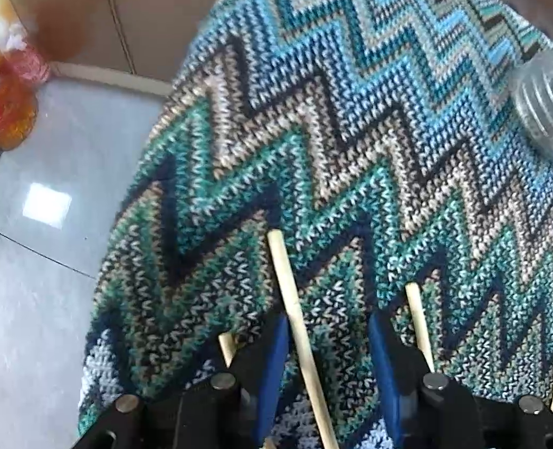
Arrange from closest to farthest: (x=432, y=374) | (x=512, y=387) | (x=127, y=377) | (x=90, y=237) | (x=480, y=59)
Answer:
(x=432, y=374) < (x=127, y=377) < (x=512, y=387) < (x=480, y=59) < (x=90, y=237)

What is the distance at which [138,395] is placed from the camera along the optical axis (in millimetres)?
104

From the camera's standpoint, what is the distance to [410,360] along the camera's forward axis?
84mm

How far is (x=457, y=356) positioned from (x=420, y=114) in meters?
0.121

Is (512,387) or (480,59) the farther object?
(480,59)

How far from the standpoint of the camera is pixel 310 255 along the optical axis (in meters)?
0.125

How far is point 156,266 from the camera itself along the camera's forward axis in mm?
112

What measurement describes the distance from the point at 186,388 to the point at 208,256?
0.171 ft

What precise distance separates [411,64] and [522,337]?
0.165 metres

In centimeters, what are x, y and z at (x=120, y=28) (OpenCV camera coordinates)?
(-25.7, -30.2, 39.7)

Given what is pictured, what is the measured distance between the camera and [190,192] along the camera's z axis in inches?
4.57

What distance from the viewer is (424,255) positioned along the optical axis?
0.132 metres

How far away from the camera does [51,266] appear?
21.09 inches

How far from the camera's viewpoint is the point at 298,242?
0.412 ft

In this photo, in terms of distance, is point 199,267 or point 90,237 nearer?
point 199,267

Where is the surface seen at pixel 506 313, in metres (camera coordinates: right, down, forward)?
(0.119, 0.047, 0.134)

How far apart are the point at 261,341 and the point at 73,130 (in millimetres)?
694

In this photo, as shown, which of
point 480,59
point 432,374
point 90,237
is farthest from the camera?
point 90,237

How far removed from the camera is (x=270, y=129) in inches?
4.94

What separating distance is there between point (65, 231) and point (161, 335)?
1.917 feet

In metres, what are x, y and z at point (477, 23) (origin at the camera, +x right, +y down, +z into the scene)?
(0.139, -0.152, 0.170)

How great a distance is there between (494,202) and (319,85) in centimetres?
10.9
